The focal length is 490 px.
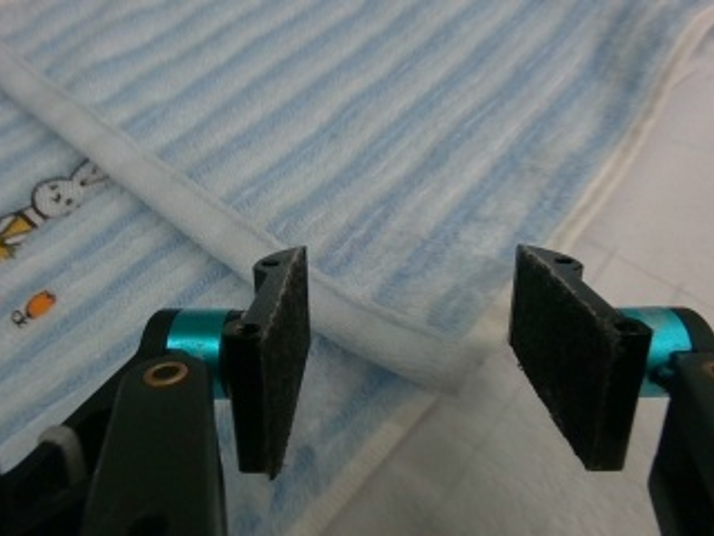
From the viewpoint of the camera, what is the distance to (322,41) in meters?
0.20

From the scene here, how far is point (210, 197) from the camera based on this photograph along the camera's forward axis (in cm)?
15.3

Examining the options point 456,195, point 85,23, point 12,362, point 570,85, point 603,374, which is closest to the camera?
point 603,374

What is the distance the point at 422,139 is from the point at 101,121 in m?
0.12

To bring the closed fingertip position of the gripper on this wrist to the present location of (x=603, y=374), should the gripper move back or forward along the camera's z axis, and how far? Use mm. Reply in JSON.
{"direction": "back", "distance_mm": 44}

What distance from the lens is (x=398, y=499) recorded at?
0.350ft

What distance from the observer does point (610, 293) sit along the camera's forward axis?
13.4 cm

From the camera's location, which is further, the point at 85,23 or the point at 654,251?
the point at 85,23

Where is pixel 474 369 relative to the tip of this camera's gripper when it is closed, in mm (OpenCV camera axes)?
(20, 19, 10)

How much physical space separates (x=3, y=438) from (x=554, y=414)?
0.12m

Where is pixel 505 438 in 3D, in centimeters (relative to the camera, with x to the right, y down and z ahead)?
(3.5, 4.0, 11.3)

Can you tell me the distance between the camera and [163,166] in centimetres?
16.1

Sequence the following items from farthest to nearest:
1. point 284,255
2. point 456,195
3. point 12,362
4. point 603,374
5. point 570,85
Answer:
point 570,85 → point 456,195 → point 12,362 → point 284,255 → point 603,374

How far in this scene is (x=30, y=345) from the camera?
12.9 centimetres

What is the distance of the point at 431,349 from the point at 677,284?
0.07 metres

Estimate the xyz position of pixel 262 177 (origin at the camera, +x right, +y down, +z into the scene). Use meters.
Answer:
(-0.031, -0.030, 0.160)

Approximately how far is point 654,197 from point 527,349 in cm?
9.3

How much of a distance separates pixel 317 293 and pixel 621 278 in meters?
0.09

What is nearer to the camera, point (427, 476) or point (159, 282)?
point (427, 476)

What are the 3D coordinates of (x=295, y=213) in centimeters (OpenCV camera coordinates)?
(-1.9, -1.7, 15.1)

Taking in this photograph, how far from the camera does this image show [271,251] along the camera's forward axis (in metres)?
0.14

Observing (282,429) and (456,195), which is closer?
(282,429)

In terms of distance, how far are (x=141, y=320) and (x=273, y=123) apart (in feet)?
0.27

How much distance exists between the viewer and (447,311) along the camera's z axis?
5.16 inches

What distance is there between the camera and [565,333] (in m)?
0.08

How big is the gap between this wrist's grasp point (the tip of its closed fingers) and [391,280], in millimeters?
25

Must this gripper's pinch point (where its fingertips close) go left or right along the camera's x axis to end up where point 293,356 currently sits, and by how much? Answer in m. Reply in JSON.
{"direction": "left", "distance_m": 0.021}
